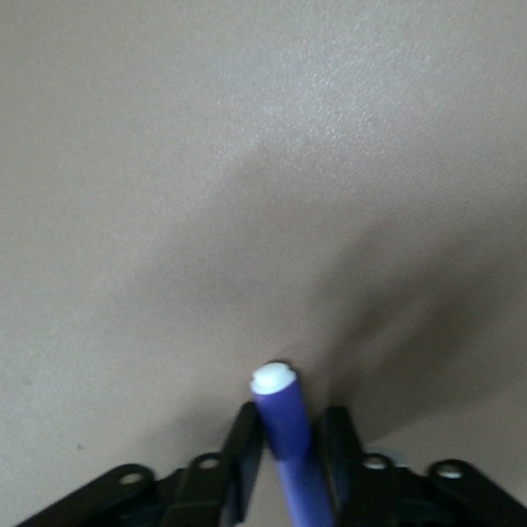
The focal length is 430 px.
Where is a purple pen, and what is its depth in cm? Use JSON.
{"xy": [276, 389], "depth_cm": 14.1}
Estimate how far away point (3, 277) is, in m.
0.149
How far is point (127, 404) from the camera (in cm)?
15.6
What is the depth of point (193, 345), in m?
0.150
